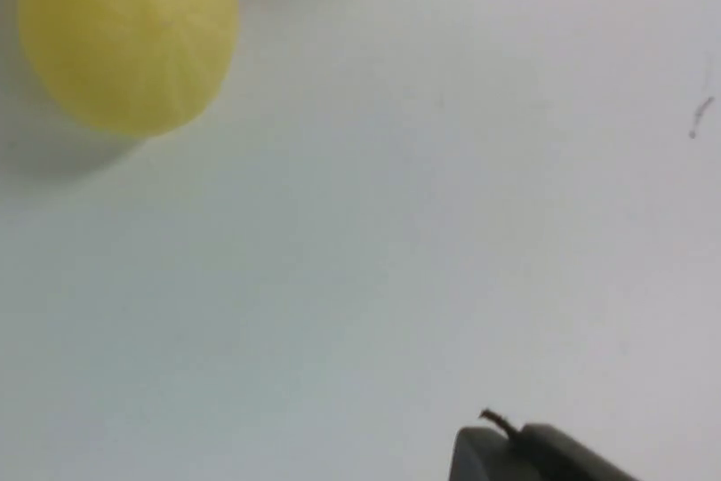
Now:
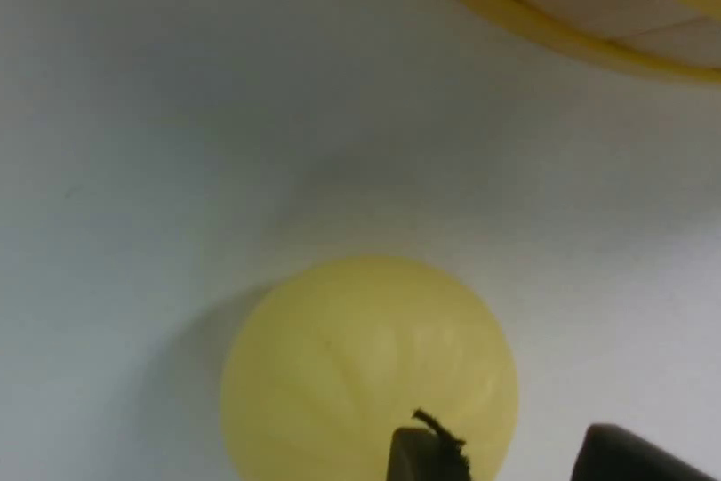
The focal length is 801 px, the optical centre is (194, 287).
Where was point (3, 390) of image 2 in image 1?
out of view
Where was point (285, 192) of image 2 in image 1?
out of view
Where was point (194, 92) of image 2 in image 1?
out of view
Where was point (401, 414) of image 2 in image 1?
[172, 27]
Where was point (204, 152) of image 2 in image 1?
out of view
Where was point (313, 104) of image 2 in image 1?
out of view
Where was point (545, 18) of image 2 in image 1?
out of view
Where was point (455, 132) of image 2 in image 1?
out of view
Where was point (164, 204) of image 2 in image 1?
out of view
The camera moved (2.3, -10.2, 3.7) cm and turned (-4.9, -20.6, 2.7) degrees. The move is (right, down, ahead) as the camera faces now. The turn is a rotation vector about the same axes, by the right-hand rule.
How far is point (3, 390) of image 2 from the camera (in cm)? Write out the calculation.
Same point in image 1: out of view, so can't triangulate
Estimated depth ≈ 16.9 cm
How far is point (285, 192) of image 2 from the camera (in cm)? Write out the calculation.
Same point in image 1: out of view, so can't triangulate
Estimated depth ≈ 15.9 cm
